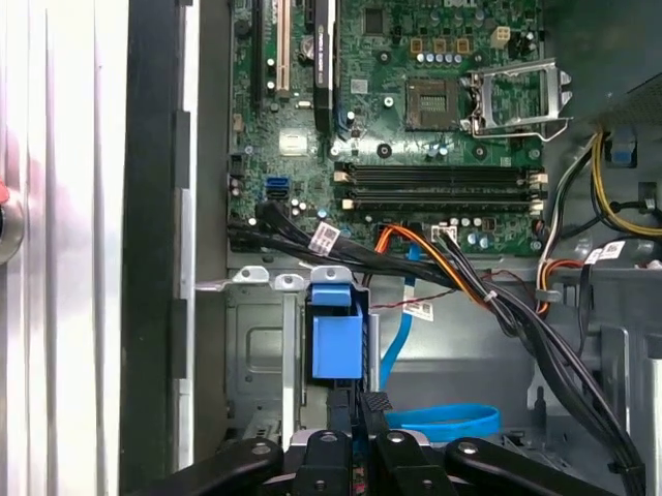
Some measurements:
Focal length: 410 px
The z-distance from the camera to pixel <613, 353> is 30.2 centimeters.
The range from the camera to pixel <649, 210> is 32.6 centimeters.
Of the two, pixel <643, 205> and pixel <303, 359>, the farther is pixel <643, 205>.
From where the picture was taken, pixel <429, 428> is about 17.2 centimeters away.
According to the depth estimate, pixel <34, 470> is 32.6 centimeters from the camera.
